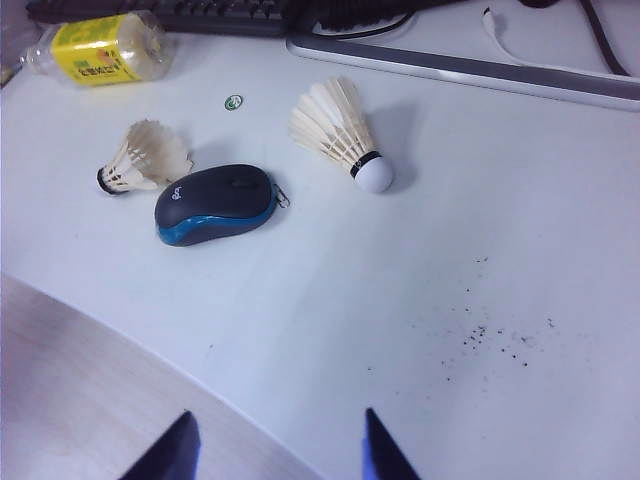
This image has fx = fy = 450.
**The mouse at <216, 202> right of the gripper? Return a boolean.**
False

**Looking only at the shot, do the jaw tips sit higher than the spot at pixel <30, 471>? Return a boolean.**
True.

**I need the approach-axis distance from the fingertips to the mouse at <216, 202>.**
23.6 cm along the approach axis.

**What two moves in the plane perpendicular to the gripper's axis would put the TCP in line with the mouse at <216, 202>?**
You'd move 7.7 cm to the left and 7.1 cm down.

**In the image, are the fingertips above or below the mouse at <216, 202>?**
The fingertips appear below the mouse at <216, 202> in the image.

